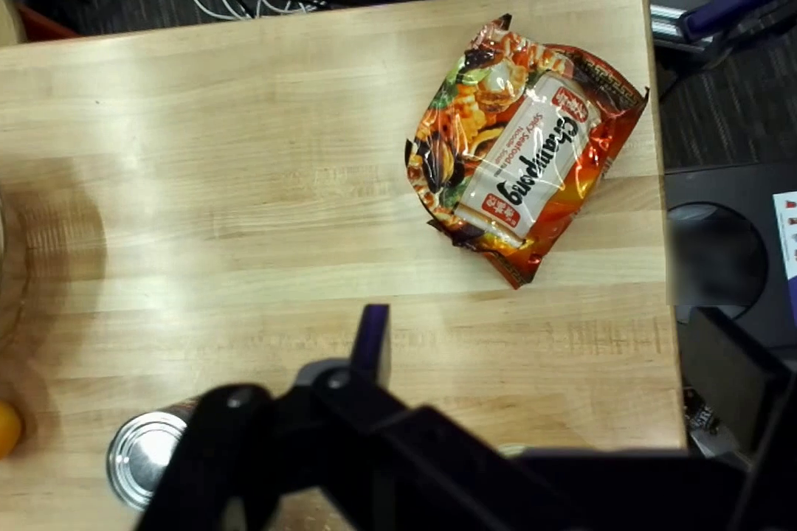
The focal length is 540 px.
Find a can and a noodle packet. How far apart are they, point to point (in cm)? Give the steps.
Can: at (142, 445), depth: about 35.3 cm
Noodle packet: at (533, 113), depth: about 37.6 cm
Offset in the image plane: about 34.1 cm
Depth offset = 37.6 - 35.3 = 2.3 cm
Total distance = sqrt(offset in the image plane^2 + depth offset^2) = sqrt(34.1^2 + 2.3^2) = 34.2 cm
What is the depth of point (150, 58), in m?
0.450
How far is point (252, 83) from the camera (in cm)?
44.1
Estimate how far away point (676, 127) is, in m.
1.394
